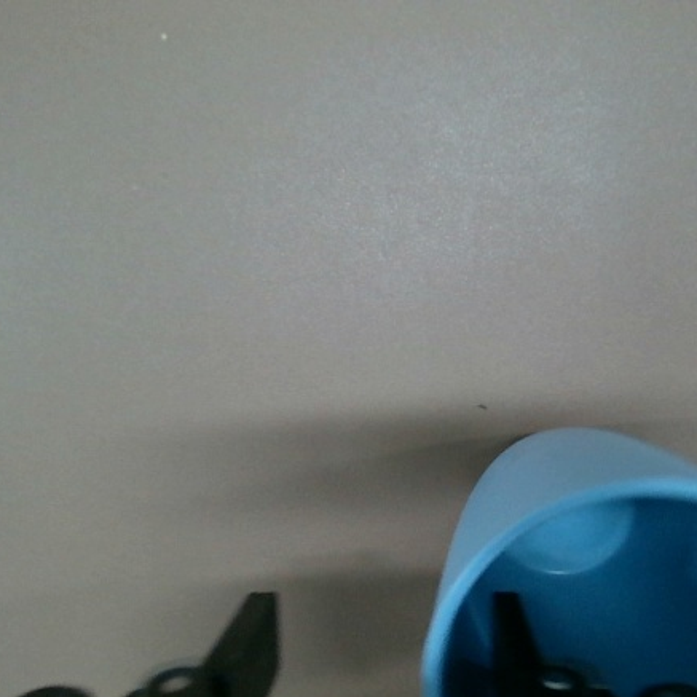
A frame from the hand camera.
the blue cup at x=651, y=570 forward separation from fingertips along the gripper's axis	25 mm
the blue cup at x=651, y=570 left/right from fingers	81 mm to the right
